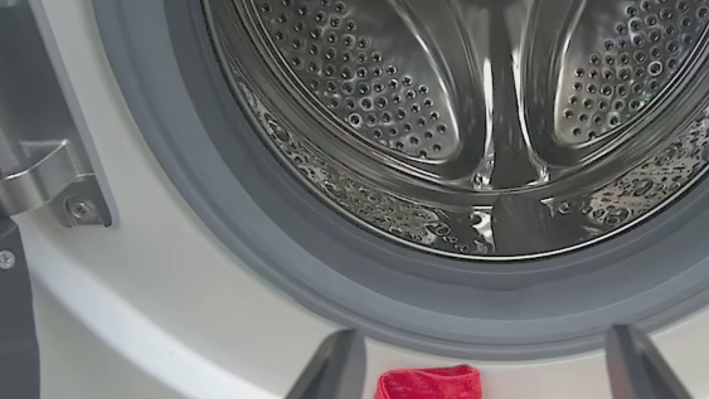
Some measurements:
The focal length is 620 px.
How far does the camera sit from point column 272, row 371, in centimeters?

32 centimeters

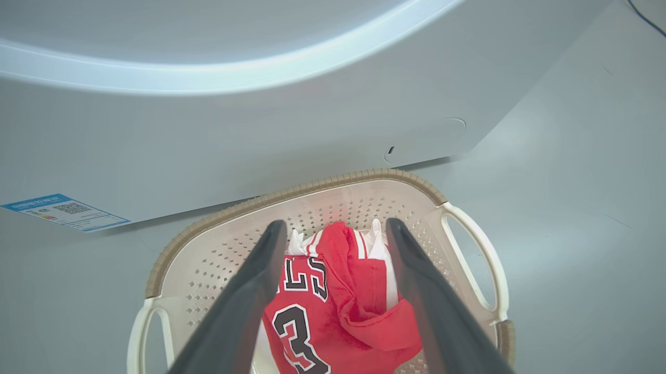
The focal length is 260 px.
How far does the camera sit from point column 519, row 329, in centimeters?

34 centimeters

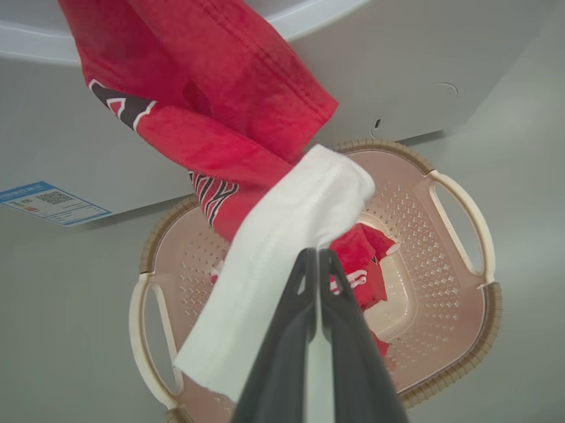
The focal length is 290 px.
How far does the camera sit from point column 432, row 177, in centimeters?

23 centimeters

